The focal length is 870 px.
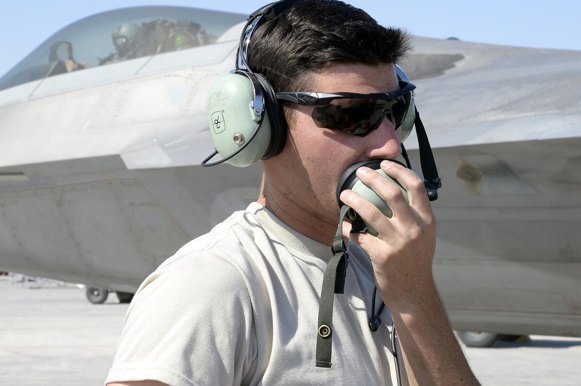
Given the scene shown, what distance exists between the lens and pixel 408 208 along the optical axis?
1336mm

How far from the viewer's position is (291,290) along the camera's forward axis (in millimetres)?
1460

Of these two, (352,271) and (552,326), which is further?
(552,326)

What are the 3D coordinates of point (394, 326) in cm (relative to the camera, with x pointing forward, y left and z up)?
(149, -18, -23)

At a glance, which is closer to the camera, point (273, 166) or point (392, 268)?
point (392, 268)

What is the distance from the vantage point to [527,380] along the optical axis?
10.9m

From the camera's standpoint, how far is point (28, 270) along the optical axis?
6.72 metres

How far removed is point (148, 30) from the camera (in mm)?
6856

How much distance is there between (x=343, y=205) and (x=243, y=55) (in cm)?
44

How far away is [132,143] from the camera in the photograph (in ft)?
19.6

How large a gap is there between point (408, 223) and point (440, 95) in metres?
4.34

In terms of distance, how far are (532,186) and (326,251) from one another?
3.36m

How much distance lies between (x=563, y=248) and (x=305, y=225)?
357cm

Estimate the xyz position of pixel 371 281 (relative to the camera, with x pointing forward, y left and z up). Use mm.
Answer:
(1701, -158, -174)

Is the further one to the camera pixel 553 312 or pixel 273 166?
pixel 553 312

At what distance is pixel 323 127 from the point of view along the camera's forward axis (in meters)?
1.53

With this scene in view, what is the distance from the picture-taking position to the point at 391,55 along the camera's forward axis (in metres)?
1.58

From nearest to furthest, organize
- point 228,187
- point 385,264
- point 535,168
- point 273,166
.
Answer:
point 385,264, point 273,166, point 535,168, point 228,187

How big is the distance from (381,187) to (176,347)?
391 mm

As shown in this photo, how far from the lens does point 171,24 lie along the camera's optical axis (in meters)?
6.81

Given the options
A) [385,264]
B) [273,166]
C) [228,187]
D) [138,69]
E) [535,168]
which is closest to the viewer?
[385,264]

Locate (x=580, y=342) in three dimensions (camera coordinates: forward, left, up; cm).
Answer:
(1568, -516, -268)

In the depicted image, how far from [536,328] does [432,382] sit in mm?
3959
